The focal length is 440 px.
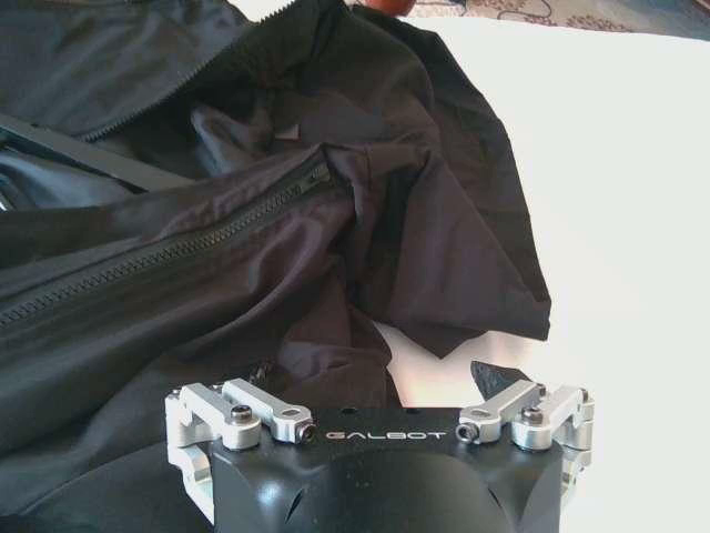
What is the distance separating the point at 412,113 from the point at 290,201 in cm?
15.9

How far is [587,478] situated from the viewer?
245 mm

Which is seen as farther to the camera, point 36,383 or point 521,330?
point 521,330

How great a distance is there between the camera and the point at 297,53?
34.6cm

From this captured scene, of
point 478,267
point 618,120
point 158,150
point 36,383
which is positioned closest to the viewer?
point 36,383

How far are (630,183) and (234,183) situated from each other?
0.354 metres

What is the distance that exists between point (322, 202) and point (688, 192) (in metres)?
0.359

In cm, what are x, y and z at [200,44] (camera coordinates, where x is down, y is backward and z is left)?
(-19.6, -37.8, 13.1)

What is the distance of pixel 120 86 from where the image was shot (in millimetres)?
340

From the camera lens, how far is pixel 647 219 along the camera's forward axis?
0.366 meters

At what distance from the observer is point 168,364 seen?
20.4 centimetres

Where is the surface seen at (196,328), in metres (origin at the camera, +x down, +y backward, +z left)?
(0.029, -0.215, 0.076)

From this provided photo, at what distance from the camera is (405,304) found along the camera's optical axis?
26.2 centimetres

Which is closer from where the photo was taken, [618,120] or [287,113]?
[287,113]

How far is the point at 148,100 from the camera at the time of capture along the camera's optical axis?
13.03 inches

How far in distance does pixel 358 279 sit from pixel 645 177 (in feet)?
1.032

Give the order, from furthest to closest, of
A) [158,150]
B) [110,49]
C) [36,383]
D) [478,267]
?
[110,49]
[158,150]
[478,267]
[36,383]

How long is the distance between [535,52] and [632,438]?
456mm

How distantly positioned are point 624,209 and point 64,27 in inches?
20.03

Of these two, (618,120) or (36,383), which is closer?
(36,383)

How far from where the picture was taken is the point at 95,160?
0.962 feet

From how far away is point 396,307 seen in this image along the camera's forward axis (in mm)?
263

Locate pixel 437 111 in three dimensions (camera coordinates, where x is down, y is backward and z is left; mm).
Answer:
(-140, -385, -78)
